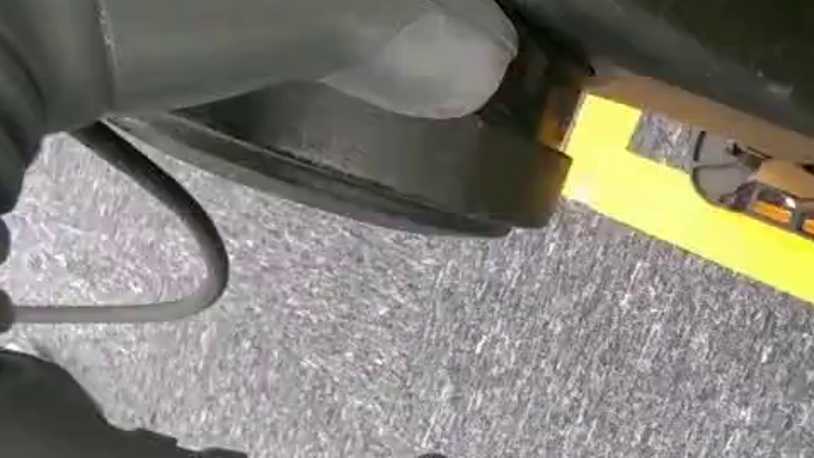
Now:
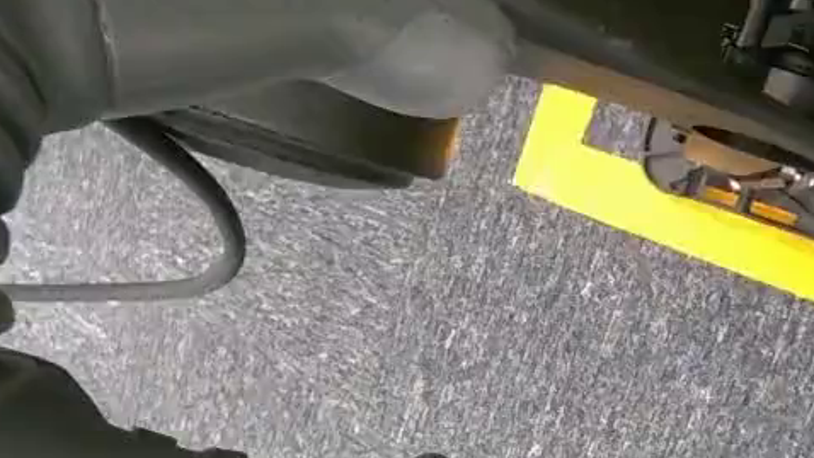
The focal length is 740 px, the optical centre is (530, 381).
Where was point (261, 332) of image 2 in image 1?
[286, 327]
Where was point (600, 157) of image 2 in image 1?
[646, 165]
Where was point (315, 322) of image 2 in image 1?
[342, 320]
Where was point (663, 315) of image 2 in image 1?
[704, 332]
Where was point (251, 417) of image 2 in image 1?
[272, 413]
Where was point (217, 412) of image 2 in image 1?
[238, 406]
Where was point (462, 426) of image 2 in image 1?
[490, 434]
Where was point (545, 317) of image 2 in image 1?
[581, 327]
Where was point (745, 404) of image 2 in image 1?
[787, 428]
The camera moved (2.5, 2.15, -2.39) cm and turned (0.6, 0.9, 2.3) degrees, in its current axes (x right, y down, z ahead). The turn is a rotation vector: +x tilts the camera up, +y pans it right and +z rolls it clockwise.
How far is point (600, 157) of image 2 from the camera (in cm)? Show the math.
In image 1: (646, 165)
Lens distortion: small
Without the rotation = (646, 165) rotated by (-0.6, -0.9, -2.3) degrees = (625, 170)
Parallax in x = 625 - 600 = 25 px
Pixels from centre = 625 - 530 = 95 px
Depth = (focal length · move right - pixels from centre · move ahead) / parallax = (740 · 2.5 - 95 · (-2.39)) / 25 = (1850 - (-227.05)) / 25 = 2077.05 / 25 = 83.1 cm
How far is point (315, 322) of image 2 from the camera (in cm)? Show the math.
In image 1: (342, 320)
Lens distortion: small
Without the rotation = (342, 320) rotated by (-0.6, -0.9, -2.3) degrees = (328, 335)
Parallax in x = 328 - 315 = 13 px
Pixels from centre = 328 - 530 = -202 px
Depth = (focal length · move right - pixels from centre · move ahead) / parallax = (740 · 2.5 - (-202) · (-2.39)) / 13 = (1850 - 482.78) / 13 = 1367.22 / 13 = 105.2 cm
